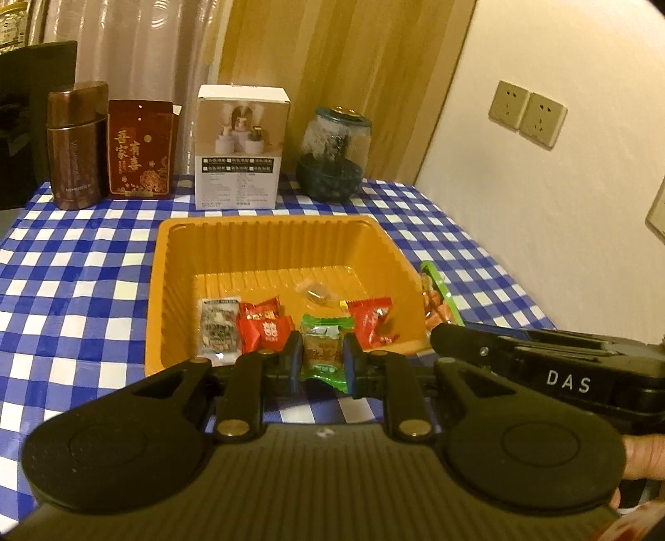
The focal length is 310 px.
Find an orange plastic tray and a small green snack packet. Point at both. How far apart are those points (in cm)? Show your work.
Orange plastic tray: at (254, 260), depth ≈ 37.6 cm
Small green snack packet: at (322, 333), depth ≈ 15.8 cm
Difference across the image ≈ 9.3 cm
Depth difference = 37.6 − 15.8 = 21.8 cm
Straight-line distance = √(difference across the image² + depth difference²) = √(9.3² + 21.8²) = 23.7 cm
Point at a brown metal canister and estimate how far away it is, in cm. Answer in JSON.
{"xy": [77, 111], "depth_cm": 30.5}
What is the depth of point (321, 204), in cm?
56.4
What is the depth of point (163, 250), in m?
0.28
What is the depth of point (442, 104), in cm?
63.9
